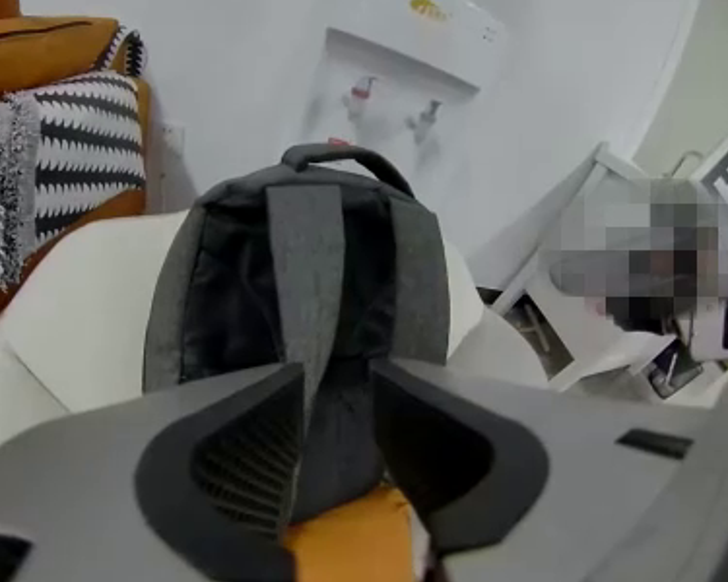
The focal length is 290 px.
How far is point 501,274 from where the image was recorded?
3.833 ft

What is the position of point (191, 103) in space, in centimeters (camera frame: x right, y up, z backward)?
(-40.1, 42.7, -51.3)

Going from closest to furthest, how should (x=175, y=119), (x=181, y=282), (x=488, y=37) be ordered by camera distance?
(x=181, y=282) → (x=488, y=37) → (x=175, y=119)

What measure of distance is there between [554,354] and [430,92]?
1.284 metres

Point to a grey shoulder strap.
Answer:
(307, 291)

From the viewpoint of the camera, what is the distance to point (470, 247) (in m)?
1.018

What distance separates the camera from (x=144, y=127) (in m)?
0.475

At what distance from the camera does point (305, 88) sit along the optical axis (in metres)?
0.318

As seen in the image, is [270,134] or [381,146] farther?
[270,134]

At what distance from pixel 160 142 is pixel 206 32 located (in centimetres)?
30.3

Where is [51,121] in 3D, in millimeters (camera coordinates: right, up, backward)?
(-417, 205, -213)

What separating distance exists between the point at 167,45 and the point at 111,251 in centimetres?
52.9

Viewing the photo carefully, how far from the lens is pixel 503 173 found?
82.1cm

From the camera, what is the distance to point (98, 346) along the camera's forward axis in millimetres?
253

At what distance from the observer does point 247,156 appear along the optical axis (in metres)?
0.640

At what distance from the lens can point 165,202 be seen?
683 millimetres

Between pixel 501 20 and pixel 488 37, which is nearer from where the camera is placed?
pixel 488 37

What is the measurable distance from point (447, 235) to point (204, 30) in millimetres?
903
